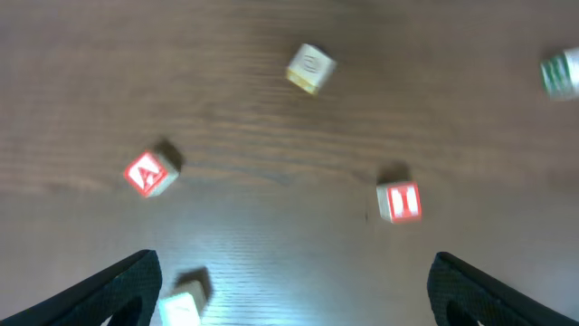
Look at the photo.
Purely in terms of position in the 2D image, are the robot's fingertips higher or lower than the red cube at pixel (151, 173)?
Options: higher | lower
lower

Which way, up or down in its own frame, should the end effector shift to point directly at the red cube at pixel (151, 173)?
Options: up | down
down

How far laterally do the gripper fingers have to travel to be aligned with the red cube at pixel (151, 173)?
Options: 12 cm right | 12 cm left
12 cm left

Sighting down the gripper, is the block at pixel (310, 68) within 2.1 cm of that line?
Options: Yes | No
No

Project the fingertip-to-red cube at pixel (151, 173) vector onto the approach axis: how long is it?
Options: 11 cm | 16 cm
16 cm

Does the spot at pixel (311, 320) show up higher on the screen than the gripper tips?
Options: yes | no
no

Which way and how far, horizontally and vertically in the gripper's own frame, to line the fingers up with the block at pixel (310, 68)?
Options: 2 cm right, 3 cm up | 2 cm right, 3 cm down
2 cm right, 3 cm up

